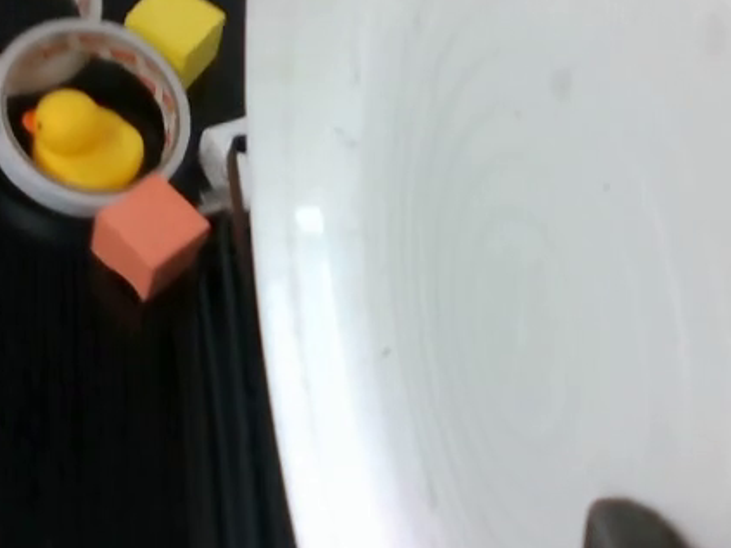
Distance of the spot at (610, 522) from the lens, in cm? 10.9 cm
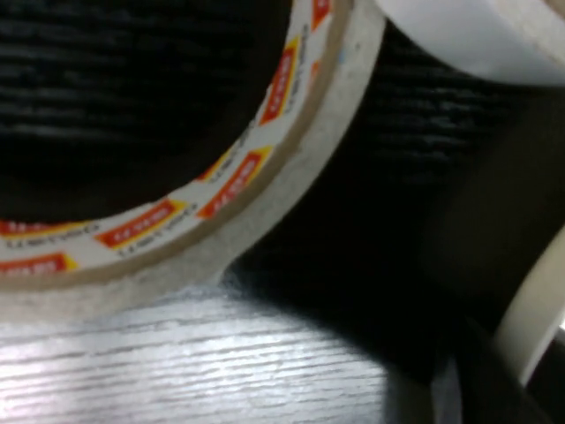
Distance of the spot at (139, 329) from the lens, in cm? 11.8 cm
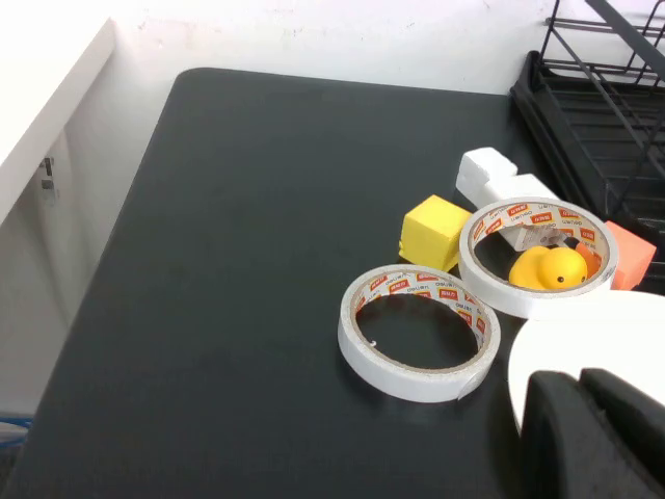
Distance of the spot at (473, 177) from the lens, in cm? 51.1 cm
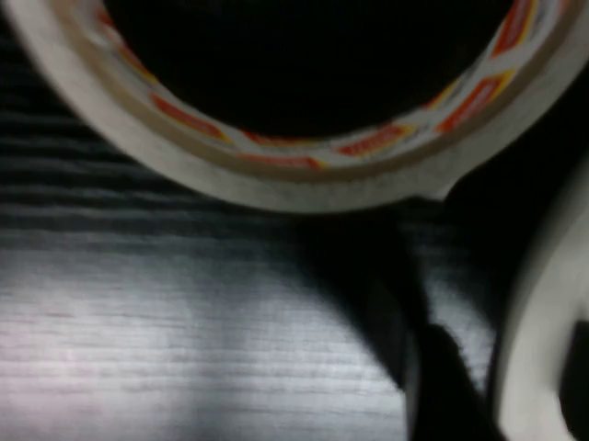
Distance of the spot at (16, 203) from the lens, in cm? 12.1 cm
